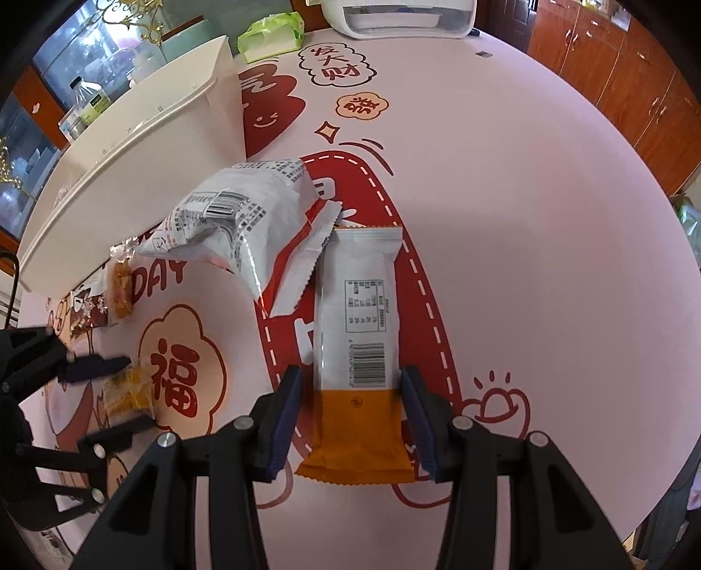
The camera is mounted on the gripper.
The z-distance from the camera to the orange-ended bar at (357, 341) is 12 centimetres.
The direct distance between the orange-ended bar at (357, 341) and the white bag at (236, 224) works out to 7 centimetres.
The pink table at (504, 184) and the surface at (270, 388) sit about 20 centimetres from each other.
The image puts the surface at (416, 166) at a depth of 17 centimetres.
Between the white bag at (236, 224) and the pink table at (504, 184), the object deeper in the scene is the pink table.
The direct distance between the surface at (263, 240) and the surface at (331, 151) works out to 13 centimetres.
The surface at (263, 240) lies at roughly 10 centimetres from the camera.
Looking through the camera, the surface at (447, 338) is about 13 centimetres away.
